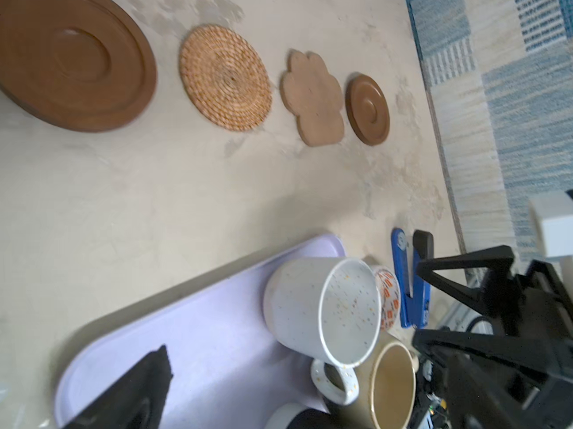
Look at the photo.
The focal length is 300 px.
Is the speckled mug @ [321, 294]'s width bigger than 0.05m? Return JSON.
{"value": true}
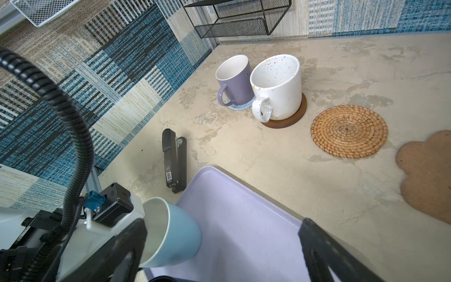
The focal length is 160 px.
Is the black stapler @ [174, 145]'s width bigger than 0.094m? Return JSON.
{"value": false}
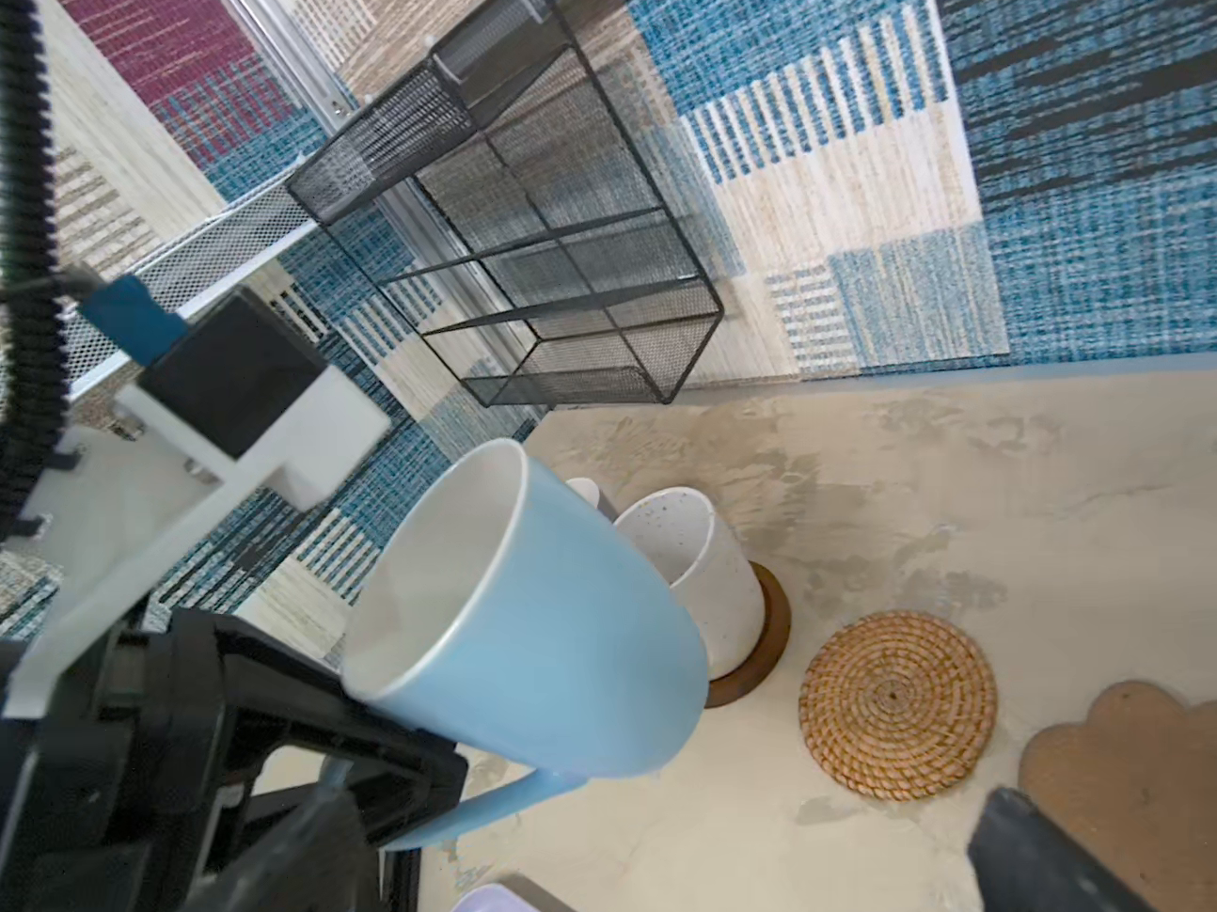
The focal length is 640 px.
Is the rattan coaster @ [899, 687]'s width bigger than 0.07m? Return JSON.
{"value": true}
